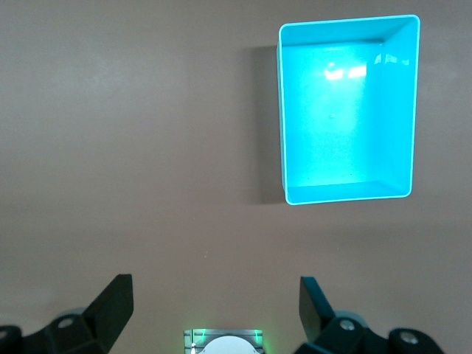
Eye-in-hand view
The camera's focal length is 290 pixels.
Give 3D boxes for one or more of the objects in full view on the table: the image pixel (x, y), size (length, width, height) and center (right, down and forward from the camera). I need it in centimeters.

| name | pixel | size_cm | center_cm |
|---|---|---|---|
| blue plastic bin | [347, 88] | [32.6, 24.5, 9.2] | [20.4, -12.1, 56.2] |

